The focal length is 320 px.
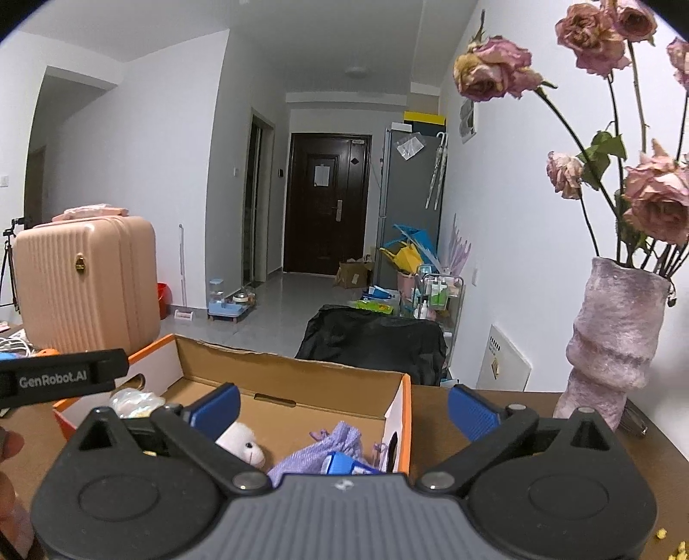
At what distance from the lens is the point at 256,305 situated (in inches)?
126.97

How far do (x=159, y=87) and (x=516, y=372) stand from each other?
3.503m

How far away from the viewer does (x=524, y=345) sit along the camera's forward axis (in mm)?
996

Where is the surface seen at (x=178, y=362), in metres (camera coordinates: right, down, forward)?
(-0.245, 0.074, 0.420)

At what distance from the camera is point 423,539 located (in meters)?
0.041

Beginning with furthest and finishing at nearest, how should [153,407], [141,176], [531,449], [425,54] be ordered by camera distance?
[141,176], [425,54], [153,407], [531,449]

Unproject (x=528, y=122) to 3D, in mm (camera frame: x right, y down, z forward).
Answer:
(707, -732, 933)

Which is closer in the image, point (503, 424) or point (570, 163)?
point (503, 424)

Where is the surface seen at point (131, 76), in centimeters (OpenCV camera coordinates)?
(-220.5, -242.1, 204.7)

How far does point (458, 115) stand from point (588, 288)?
2307 millimetres

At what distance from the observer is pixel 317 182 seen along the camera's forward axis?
4.419 m

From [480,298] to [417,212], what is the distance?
1.469 m

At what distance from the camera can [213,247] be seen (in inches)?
107.53

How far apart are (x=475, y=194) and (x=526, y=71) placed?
1.741 meters

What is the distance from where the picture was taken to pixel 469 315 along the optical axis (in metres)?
1.681

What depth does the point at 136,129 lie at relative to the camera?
2.226 m

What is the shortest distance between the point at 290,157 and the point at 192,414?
4.879 metres

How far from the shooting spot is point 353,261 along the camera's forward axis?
443.0 cm

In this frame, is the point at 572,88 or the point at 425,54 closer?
the point at 572,88

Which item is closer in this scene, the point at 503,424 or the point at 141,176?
the point at 503,424

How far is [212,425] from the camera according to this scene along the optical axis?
10.2 centimetres

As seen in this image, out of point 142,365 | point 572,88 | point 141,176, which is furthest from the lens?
point 141,176

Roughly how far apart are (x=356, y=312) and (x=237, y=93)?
272.7 cm
